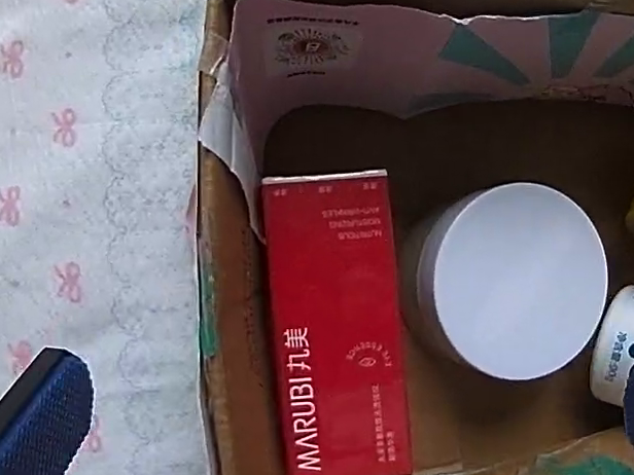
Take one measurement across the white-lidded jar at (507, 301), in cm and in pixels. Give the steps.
Actual size: about 6.6 cm
Opposite edges: (495, 187), (516, 379)
Apparent size = sqrt((516 - 495)^2 + (379 - 187)^2) = 193 px
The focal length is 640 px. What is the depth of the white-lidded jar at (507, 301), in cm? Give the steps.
Distance = focal length * actual size / apparent size = 640 * 6.6 / 193 = 21.9 cm
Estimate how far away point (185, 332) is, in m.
0.23
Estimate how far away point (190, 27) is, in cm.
24.3
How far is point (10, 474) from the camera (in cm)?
7.9
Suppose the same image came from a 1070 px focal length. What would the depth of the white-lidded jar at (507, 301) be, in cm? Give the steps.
Distance = focal length * actual size / apparent size = 1070 * 6.6 / 193 = 36.6 cm
